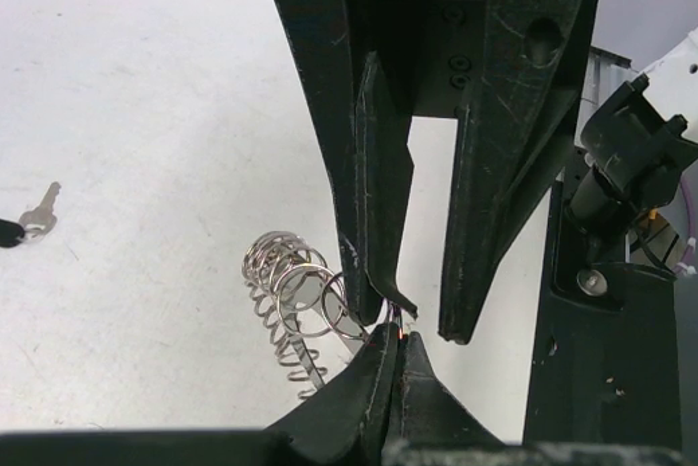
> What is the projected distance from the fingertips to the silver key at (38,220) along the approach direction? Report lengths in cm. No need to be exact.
22
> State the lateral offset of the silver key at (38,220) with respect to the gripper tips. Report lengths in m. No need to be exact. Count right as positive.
-0.30
